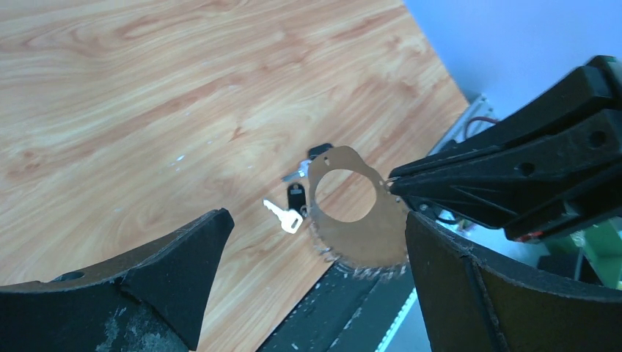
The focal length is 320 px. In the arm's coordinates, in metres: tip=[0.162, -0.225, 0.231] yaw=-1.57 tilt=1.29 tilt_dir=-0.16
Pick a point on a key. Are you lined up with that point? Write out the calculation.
Key: pixel (290, 219)
Spot straight below the gripper: (208, 260)
Error right in the image ≈ 0.093 m
Error up in the image ≈ 0.055 m
Image right, in the arm's axes = (cos(yaw), sin(yaw)) = (cos(-1.57), sin(-1.57)) = (0.001, -1.000)
Image up, in the arm's axes = (-sin(yaw), cos(yaw)) = (1.000, 0.001)
Move = error right × image right + error up × image up = 0.093 × (0.001, -1.000) + 0.055 × (1.000, 0.001) = (0.055, -0.093) m
Target = tip + move = (0.162, -0.225) + (0.055, -0.093) = (0.217, -0.318) m
Distance to move = √(0.055² + (-0.093)²) = 0.108 m
Lined up (within 0.02 m)? 0.108 ≥ 0.02, so no
